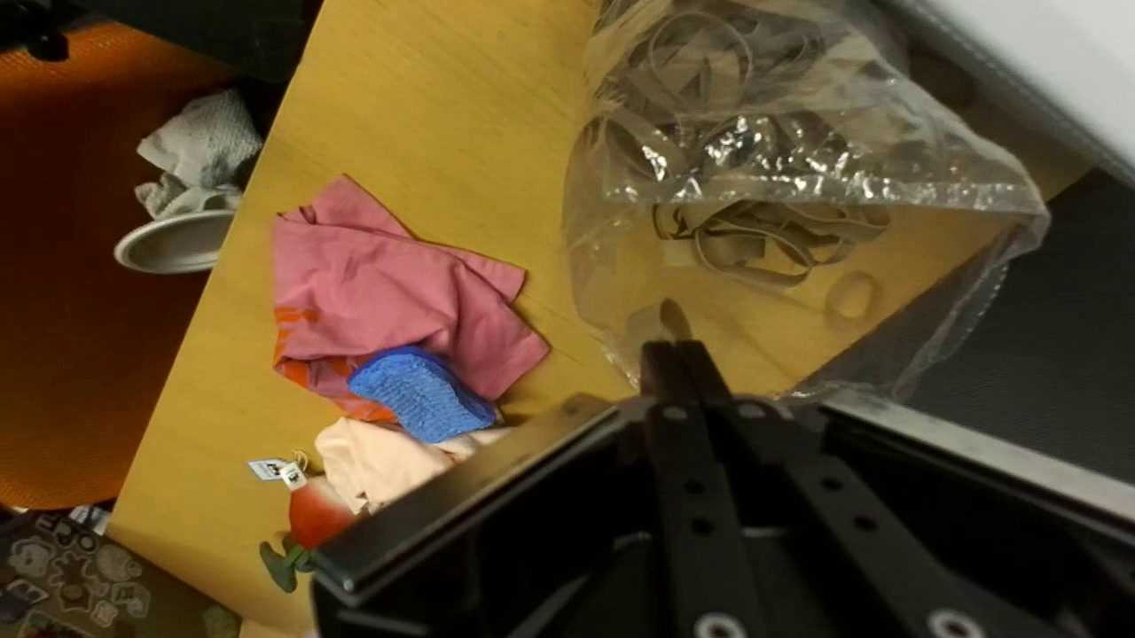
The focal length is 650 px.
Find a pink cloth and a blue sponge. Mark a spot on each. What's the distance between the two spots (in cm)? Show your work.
Pink cloth: pixel (379, 291), depth ≈ 48.6 cm
Blue sponge: pixel (403, 377), depth ≈ 47.3 cm
Gap in the image plane ≈ 6.7 cm
Depth gap = 48.6 − 47.3 = 1.3 cm
Straight-line distance = √(gap in the image plane² + depth gap²) = √(6.7² + 1.3²) = 6.8 cm
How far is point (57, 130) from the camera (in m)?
0.592
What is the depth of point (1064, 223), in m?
0.450
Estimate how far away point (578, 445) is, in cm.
11.1
